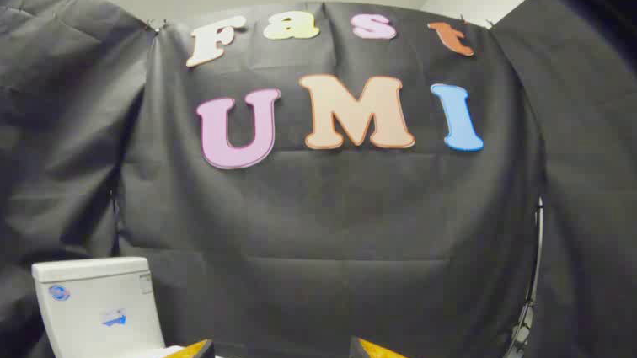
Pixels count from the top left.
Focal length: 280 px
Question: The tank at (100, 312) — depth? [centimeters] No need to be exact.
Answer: 43 centimeters

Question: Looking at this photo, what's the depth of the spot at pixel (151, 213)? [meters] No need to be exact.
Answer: 0.84 meters

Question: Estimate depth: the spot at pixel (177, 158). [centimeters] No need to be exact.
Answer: 88 centimeters

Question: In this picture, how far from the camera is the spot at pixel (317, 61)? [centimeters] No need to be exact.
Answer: 89 centimeters

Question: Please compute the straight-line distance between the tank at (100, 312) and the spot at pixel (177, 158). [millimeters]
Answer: 629 millimeters

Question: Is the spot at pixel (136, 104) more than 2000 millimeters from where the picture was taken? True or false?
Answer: False

